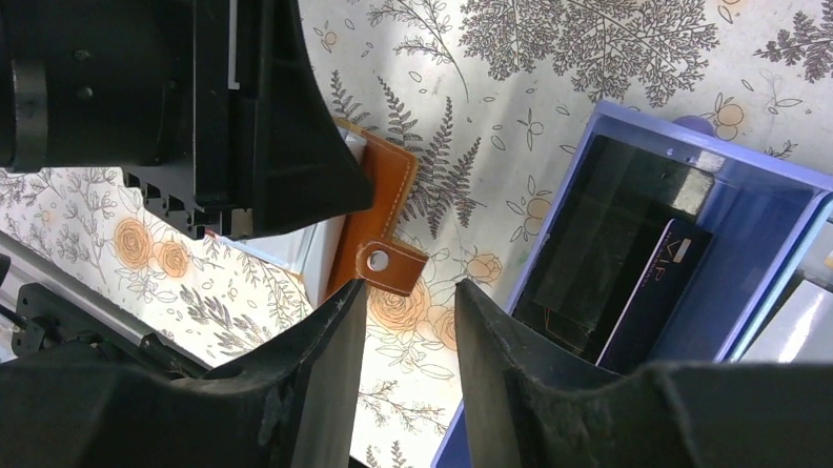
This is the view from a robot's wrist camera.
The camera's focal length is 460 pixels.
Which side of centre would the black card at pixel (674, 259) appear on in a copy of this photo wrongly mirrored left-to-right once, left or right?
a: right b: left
b
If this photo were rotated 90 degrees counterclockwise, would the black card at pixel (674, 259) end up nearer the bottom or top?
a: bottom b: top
b
